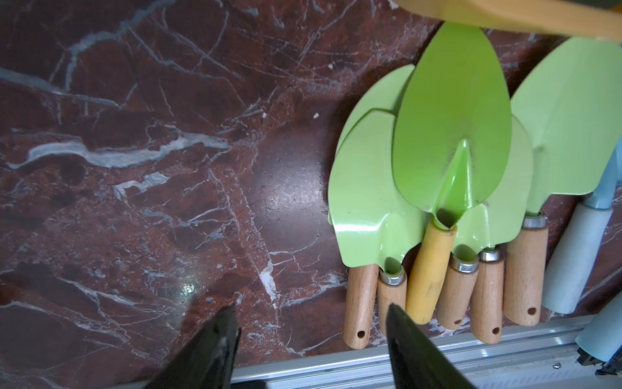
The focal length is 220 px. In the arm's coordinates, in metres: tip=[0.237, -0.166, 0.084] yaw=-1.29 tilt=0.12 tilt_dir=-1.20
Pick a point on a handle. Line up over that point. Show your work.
Handle: at (363, 274)
Spot straight below the gripper: (298, 218)
Error right in the picture: about 0.046 m
Error up in the picture: about -0.033 m
Picture right, in the arm's axes = (cos(yaw), sin(yaw)) = (cos(-1.29), sin(-1.29)) = (0.277, -0.961)
Picture up, in the arm's axes = (-sin(yaw), cos(yaw)) = (0.961, 0.277)
Move = error right * picture right + error up * picture up = 0.046 * (0.277, -0.961) + (-0.033) * (0.961, 0.277) = (-0.019, -0.053) m
Goal = tip + move = (0.237, -0.166) + (-0.019, -0.053) = (0.218, -0.219) m
Distance to move = sqrt((-0.019)^2 + (-0.053)^2) = 0.056 m
Lined up before moving (within 0.02 m)? 0.056 >= 0.02, so no
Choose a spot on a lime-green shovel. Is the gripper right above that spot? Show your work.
Lime-green shovel: at (452, 135)
Spot straight below the gripper: (298, 218)
Error right in the picture: about 0.088 m
Error up in the picture: about 0.060 m
Picture right, in the arm's axes = (cos(yaw), sin(yaw)) = (cos(-1.29), sin(-1.29)) = (0.277, -0.961)
Picture up, in the arm's axes = (-sin(yaw), cos(yaw)) = (0.961, 0.277)
Move = error right * picture right + error up * picture up = 0.088 * (0.277, -0.961) + 0.060 * (0.961, 0.277) = (0.082, -0.068) m
Goal = tip + move = (0.237, -0.166) + (0.082, -0.068) = (0.319, -0.234) m
Distance to move = sqrt(0.082^2 + (-0.068)^2) = 0.107 m
Lined up (within 0.02 m)? 0.107 >= 0.02, so no
